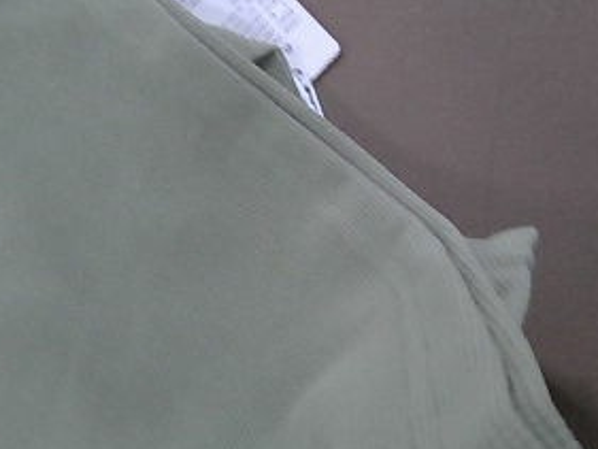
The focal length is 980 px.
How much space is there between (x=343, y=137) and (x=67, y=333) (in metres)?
0.127

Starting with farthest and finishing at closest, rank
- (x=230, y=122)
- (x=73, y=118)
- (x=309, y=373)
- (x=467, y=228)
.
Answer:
1. (x=73, y=118)
2. (x=230, y=122)
3. (x=467, y=228)
4. (x=309, y=373)

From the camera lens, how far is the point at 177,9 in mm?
410

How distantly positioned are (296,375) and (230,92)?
0.117m

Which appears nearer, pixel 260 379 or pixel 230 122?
pixel 260 379

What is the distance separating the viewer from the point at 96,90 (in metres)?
0.414

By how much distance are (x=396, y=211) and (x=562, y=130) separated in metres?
0.068

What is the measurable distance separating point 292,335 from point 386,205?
0.186ft

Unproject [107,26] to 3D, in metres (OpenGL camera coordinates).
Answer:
(-0.081, 0.084, -0.424)

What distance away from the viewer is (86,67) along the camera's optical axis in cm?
42.1

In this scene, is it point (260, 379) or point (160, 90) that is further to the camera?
point (160, 90)

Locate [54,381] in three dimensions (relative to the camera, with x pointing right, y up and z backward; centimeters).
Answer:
(-9.0, -5.8, -37.4)

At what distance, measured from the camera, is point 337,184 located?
0.364 metres

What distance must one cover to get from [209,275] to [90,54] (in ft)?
0.397

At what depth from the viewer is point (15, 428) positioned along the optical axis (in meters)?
0.376

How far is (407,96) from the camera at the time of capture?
37.5cm

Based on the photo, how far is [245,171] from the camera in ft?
1.233

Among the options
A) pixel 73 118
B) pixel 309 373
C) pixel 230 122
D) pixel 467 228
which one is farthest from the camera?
pixel 73 118

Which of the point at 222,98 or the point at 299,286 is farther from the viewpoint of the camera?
the point at 222,98

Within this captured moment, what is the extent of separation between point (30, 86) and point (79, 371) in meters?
0.134

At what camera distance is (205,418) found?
1.136 ft

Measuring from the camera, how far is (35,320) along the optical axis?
0.385 m

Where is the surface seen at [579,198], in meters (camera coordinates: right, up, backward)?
(0.100, 0.009, -0.343)
